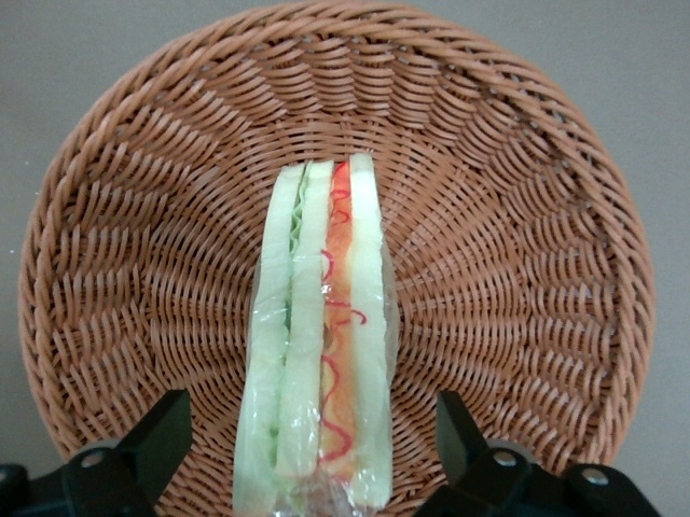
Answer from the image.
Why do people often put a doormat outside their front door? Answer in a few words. To wipe dirt off shoes
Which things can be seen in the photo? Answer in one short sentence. A wrapped sandwich lies in a round wicker basket on a grey surface, with two gripper jaws at the bottom edge.
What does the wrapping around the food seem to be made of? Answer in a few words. Clear plastic film
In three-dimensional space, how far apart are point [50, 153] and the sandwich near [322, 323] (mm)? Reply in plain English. Approximately 204mm.
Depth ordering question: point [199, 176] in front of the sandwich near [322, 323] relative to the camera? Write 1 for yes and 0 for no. 0
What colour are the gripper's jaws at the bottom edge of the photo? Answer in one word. Black
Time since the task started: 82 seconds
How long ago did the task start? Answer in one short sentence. The task started 82 seconds ago.
